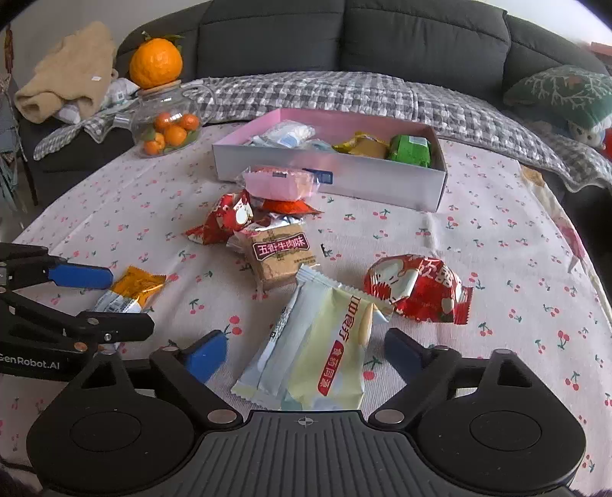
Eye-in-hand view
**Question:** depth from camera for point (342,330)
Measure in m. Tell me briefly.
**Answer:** The depth is 0.140 meters.

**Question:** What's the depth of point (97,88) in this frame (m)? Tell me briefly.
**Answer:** Roughly 0.676 meters.

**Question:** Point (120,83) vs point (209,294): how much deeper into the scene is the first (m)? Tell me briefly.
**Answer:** Around 0.603 meters deeper.

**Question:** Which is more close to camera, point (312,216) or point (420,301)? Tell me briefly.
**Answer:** Pretty sure it's point (420,301).

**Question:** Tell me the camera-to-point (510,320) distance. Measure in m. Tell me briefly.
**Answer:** 0.159 meters.

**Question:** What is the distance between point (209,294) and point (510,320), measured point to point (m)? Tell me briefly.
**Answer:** About 0.210 meters.

